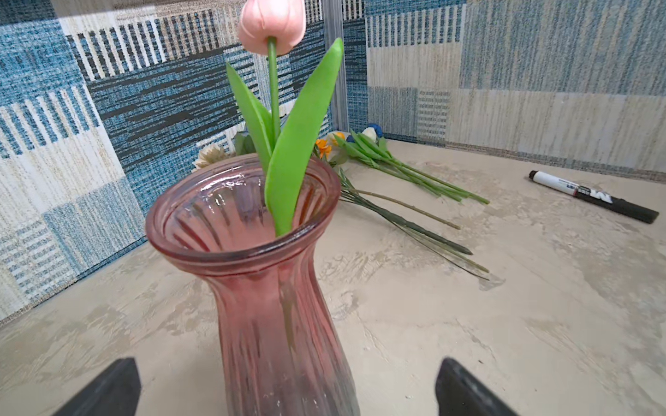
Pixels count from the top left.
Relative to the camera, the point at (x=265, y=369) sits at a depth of 17.1 centimeters.
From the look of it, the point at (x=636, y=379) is 29.7 centimeters from the camera.
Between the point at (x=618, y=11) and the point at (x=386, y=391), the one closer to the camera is the point at (x=386, y=391).
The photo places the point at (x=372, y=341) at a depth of 32.9 centimeters.
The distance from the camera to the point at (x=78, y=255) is 43.4 centimeters.
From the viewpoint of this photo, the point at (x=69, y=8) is 36.1 centimeters away.
